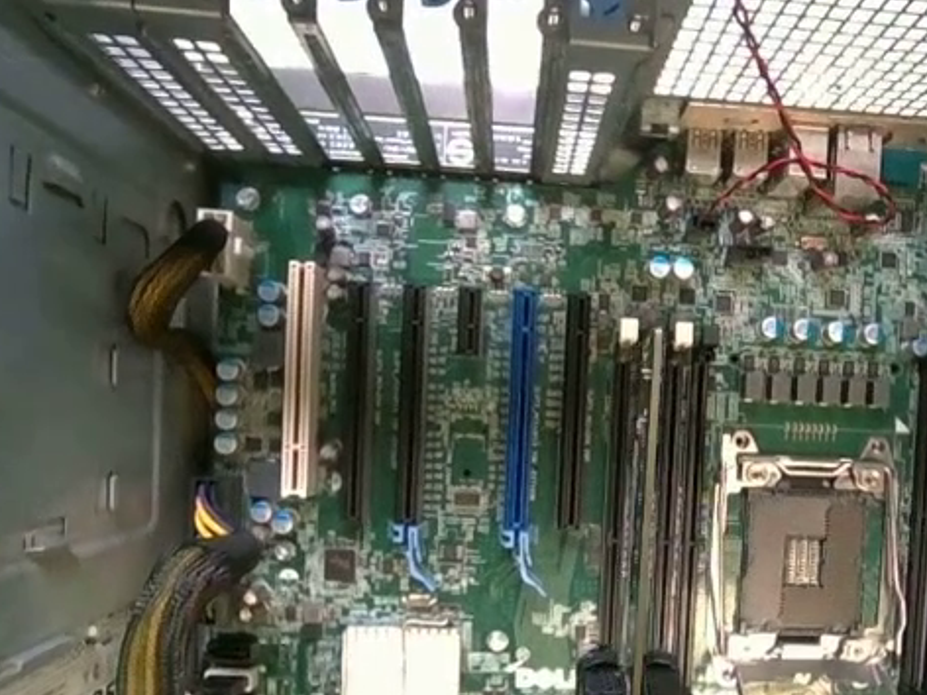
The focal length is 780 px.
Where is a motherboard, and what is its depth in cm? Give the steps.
Location: (535, 425)
Endpoints: (213, 470), (914, 456)
Span in the image = sqrt((914 - 213)^2 + (470 - 456)^2) = 701 px
Physical span ≈ 27.6 cm
Depth = focal length * physical span / span in the image = 780 * 27.6 / 701 = 30.7 cm
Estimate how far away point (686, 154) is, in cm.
28.4
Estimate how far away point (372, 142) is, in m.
0.265
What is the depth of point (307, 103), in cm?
23.3
